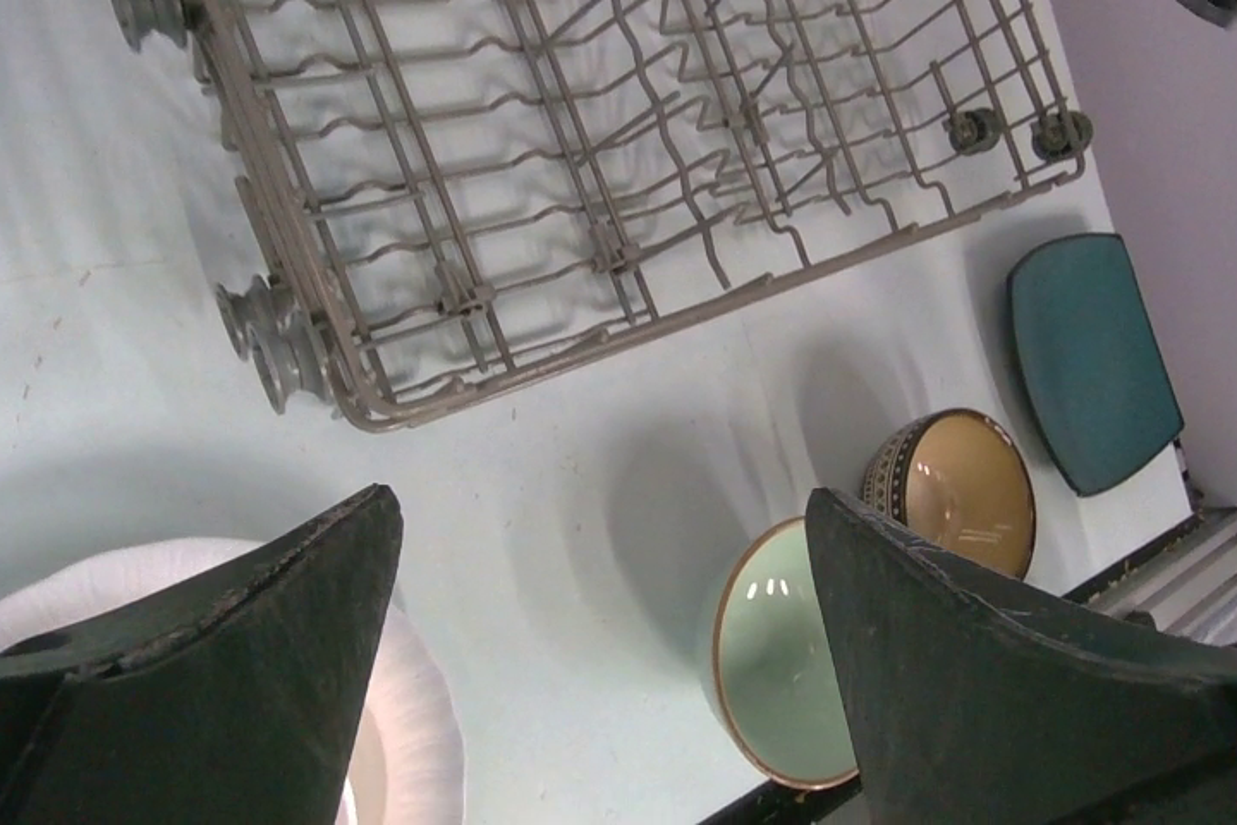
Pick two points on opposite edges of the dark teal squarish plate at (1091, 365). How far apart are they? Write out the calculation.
True size ≈ 18.8 cm
Edges: (1050, 242), (1128, 477)
Apparent size = √((1128 - 1050)² + (477 - 242)²) = 248 px
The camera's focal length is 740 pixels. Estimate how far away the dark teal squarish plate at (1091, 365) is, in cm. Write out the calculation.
Distance = focal length × true size / apparent size = 740 × 18.8 / 248 = 56.1 cm
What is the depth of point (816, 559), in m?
0.141
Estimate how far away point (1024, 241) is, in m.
0.564
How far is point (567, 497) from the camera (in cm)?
35.6
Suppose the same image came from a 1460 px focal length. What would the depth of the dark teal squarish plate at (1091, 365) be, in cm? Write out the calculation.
Distance = focal length × true size / apparent size = 1460 × 18.8 / 248 = 110.7 cm
